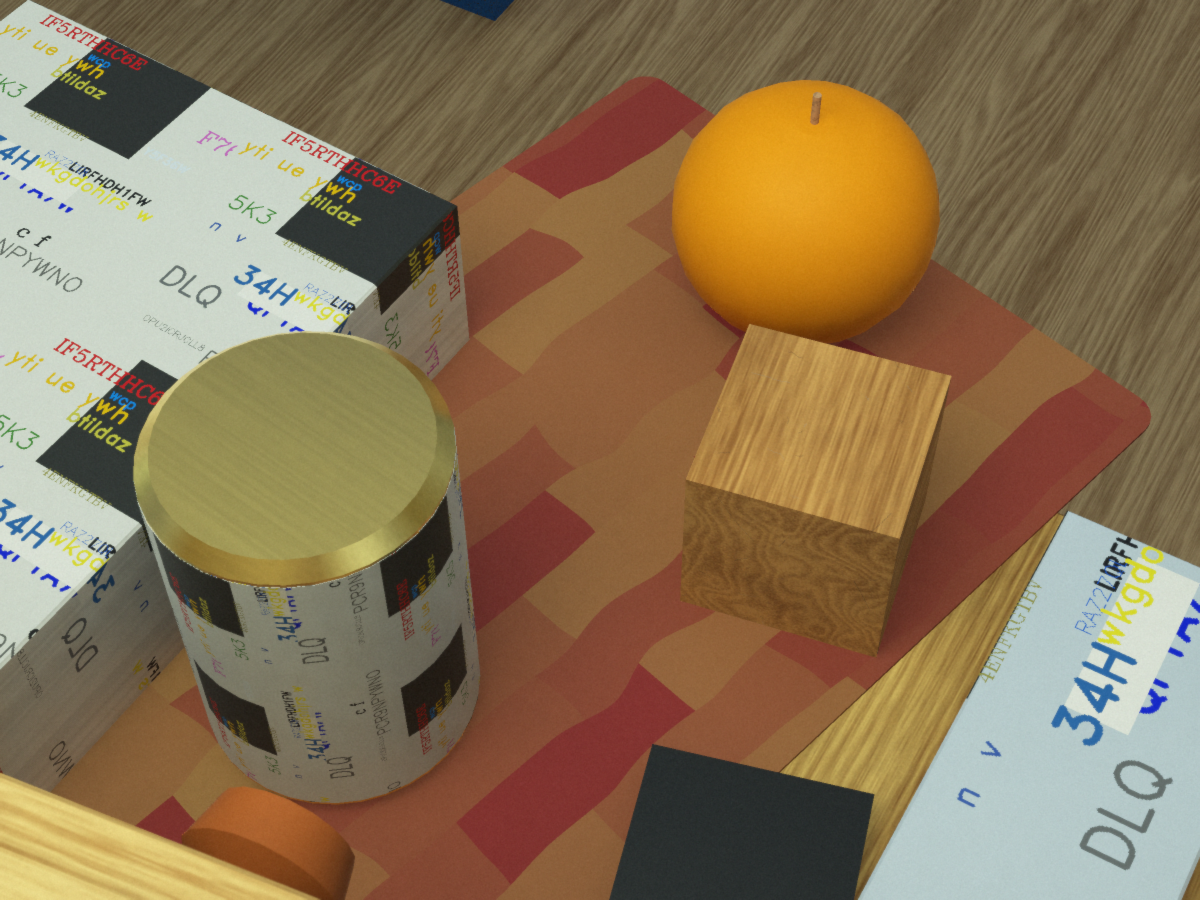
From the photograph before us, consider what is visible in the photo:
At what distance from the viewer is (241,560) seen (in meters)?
0.43

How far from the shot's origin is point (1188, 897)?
496 mm

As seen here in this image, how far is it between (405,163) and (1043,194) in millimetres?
535

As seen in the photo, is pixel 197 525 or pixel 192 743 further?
pixel 192 743

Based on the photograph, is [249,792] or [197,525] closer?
[249,792]

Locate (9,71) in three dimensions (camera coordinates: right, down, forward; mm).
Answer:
(-181, -116, 599)

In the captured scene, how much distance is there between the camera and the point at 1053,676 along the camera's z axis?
1.467 ft

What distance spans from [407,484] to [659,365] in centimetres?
17.9

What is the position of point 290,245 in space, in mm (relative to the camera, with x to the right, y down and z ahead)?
(-88, -58, 553)

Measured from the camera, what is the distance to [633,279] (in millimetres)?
627

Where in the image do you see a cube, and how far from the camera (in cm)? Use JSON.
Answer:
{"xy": [810, 488], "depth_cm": 50.4}

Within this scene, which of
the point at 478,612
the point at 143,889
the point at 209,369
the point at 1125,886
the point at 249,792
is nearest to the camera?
the point at 143,889

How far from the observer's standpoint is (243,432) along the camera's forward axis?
0.45 metres

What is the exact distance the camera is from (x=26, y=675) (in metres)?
0.48

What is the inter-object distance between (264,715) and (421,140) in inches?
48.83

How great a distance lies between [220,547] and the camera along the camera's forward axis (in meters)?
0.43

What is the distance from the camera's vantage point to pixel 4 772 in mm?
491
